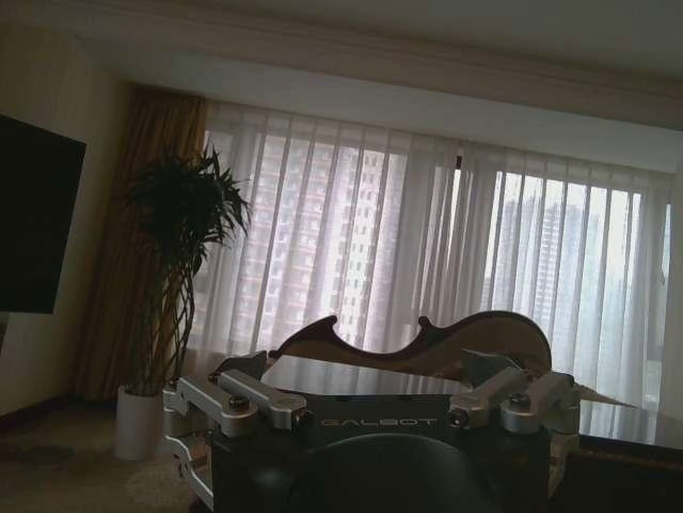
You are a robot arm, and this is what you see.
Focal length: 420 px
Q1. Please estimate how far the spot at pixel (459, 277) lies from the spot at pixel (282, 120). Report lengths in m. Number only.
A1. 1.79

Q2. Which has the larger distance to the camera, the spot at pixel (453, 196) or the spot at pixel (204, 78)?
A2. spot at pixel (453, 196)

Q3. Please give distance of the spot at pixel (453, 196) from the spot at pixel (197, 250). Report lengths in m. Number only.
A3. 1.90

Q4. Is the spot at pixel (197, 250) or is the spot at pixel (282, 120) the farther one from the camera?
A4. spot at pixel (282, 120)

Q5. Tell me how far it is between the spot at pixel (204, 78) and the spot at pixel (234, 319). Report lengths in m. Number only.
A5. 1.63

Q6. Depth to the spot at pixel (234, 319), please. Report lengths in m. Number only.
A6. 3.06

